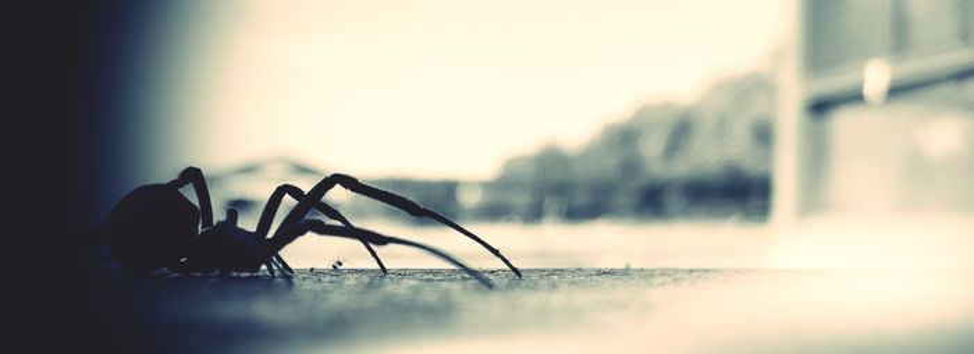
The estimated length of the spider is 2.9 centimetres.
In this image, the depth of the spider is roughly 8.8 centimetres.
